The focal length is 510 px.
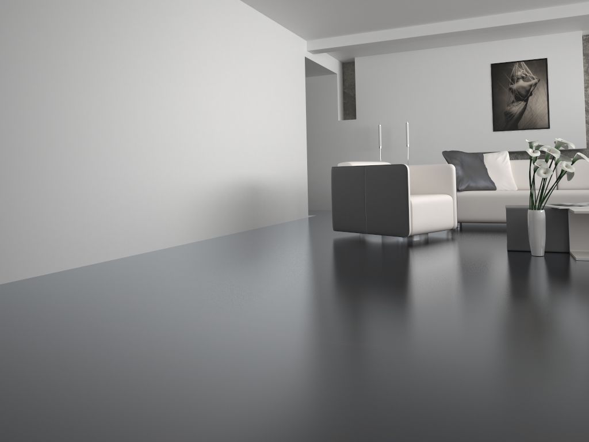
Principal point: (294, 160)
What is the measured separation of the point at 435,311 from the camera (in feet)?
6.96

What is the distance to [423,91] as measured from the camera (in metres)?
7.85

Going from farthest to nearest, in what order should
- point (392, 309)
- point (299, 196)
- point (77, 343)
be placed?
1. point (299, 196)
2. point (392, 309)
3. point (77, 343)

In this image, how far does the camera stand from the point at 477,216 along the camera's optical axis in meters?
5.18

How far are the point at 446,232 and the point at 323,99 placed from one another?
4.10 m

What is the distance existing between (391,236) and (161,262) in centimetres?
201

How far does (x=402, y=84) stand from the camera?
7983 millimetres

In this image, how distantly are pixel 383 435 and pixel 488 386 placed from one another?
409 millimetres

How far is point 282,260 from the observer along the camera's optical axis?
3460 mm

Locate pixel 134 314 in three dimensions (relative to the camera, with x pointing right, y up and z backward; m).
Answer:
(-0.69, -0.66, -2.17)

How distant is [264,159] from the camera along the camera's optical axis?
592 cm

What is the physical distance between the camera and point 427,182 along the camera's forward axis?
15.9 feet

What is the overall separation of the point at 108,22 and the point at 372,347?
3061mm

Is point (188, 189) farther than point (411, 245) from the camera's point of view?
Yes

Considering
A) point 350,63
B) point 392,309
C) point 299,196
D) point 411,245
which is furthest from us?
point 350,63

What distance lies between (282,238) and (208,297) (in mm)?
2282

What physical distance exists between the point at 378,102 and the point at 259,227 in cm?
341

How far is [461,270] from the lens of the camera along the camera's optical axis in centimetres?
298

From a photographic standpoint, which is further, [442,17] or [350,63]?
[350,63]

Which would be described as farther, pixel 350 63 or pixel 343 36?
pixel 350 63

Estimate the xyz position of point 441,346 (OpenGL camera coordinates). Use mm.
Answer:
(488, -619, -1682)

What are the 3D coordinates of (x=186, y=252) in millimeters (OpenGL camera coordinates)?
(-843, -720, -3961)

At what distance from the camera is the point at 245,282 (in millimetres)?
2785
